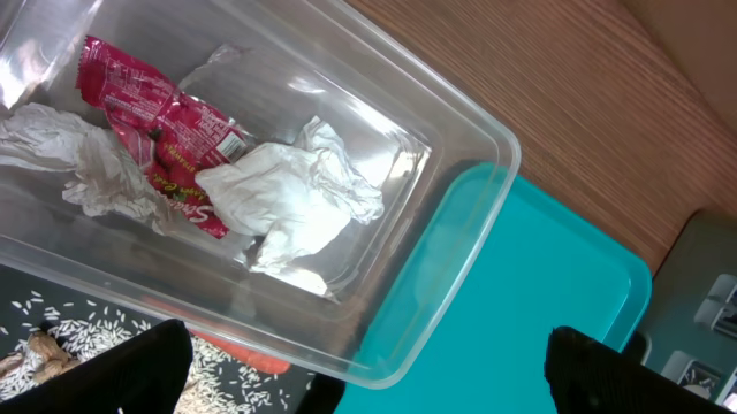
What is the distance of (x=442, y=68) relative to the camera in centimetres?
32.4

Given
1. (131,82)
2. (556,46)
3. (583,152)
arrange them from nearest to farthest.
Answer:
1. (131,82)
2. (556,46)
3. (583,152)

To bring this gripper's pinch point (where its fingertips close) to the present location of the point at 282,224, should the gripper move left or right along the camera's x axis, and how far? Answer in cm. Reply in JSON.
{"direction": "left", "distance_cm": 6.0}

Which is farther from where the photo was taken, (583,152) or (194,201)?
(583,152)

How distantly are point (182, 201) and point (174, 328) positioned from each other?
18.1 centimetres

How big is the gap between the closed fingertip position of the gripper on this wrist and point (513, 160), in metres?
0.179

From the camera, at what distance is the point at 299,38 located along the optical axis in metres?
0.278

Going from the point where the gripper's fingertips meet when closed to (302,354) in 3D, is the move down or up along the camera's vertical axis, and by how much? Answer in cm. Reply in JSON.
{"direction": "down", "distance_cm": 5.5}

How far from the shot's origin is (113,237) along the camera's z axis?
0.873ft

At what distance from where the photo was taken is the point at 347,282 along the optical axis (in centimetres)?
32.9

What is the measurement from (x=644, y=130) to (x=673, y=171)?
2.81 inches

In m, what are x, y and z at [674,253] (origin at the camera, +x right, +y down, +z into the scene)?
(0.364, 0.055, 0.443)

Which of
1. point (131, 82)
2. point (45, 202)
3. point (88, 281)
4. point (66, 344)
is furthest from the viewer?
point (66, 344)

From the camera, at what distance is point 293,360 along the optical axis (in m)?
0.219

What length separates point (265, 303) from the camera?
310 mm

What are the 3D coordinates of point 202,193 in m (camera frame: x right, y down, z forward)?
(-0.113, -0.010, 0.250)

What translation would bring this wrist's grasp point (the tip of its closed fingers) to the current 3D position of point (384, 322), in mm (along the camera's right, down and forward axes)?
(14, 73, 252)

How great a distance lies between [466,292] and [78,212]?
1.079 feet

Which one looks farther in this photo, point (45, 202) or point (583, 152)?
point (583, 152)

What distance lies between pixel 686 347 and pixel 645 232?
0.417 ft

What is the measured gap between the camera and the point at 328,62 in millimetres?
288

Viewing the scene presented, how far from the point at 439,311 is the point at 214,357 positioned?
192 millimetres

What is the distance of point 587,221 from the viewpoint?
0.403m

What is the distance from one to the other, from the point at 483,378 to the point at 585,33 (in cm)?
36.5

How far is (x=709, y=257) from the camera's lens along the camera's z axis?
414 millimetres

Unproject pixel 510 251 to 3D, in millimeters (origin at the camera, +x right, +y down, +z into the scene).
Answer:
(142, 44, 377)

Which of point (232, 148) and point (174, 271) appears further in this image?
point (174, 271)
